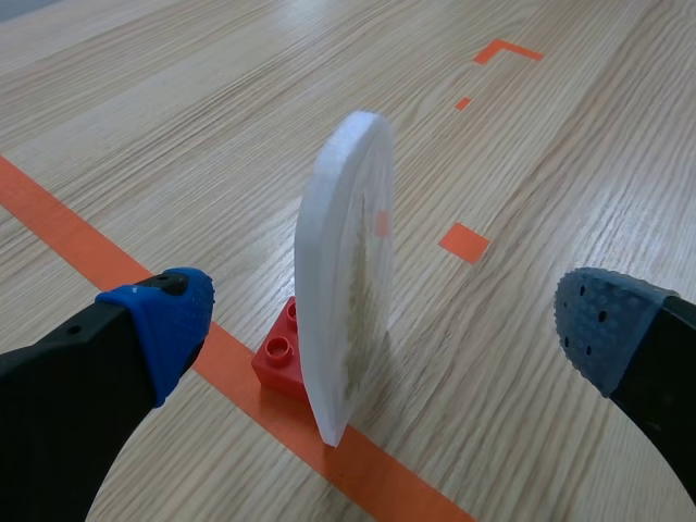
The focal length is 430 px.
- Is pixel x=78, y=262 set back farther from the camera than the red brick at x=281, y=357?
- yes
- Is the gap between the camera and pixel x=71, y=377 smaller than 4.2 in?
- yes
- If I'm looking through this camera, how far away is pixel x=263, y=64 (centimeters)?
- 30 cm
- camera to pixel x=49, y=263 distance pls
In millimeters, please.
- 196 mm
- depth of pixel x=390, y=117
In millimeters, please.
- 269 mm
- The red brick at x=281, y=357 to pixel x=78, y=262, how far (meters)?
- 0.12 m
